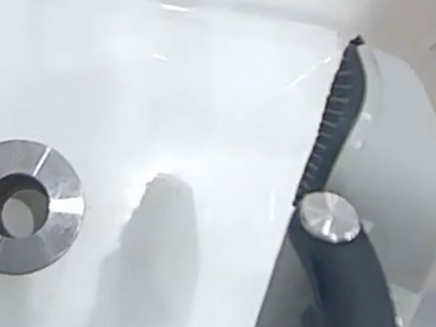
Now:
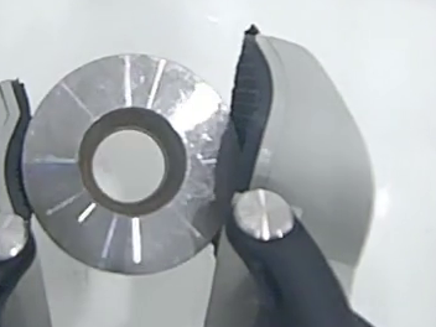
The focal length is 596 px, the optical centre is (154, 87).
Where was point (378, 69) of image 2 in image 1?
[264, 97]
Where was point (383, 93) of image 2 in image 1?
[268, 115]
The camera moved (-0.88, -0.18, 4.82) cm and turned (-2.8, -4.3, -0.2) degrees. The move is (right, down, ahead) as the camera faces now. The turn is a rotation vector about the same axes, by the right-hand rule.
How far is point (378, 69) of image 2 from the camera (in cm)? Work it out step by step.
Match in image 1: (264, 97)
Lens distortion: small
With the camera's turn undone = (264, 97) rotated by (2.8, 4.3, 0.2) degrees = (311, 68)
Disparity in x = 311 - 378 = -67 px
Pixels from centre = 311 - 154 = 157 px
Depth = (focal length * move right - pixels from centre * move ahead) / disparity = (596 * (-0.88) - 157 * 4.82) / (-67) = (-524.48 - 756.74) / (-67) = -1281.22 / (-67) = 19.1 cm
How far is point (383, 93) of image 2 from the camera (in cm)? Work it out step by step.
Match in image 1: (268, 115)
Lens distortion: small
With the camera's turn undone = (268, 115) rotated by (2.8, 4.3, 0.2) degrees = (315, 87)
Disparity in x = 315 - 383 = -68 px
Pixels from centre = 315 - 154 = 161 px
Depth = (focal length * move right - pixels from centre * move ahead) / disparity = (596 * (-0.88) - 161 * 4.82) / (-68) = (-524.48 - 776.02) / (-68) = -1300.5 / (-68) = 19.1 cm
